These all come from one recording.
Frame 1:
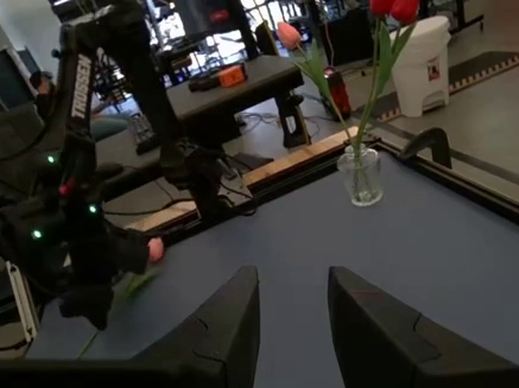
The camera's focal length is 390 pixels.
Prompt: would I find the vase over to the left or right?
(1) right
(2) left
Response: 1

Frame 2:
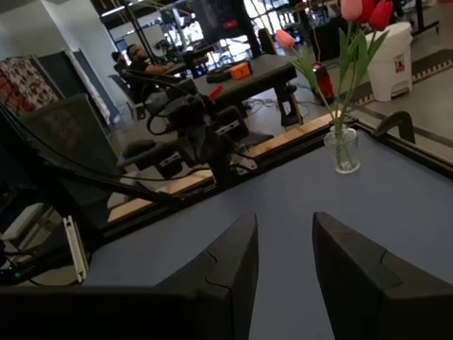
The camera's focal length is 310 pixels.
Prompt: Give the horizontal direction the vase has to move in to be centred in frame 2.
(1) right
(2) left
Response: 2

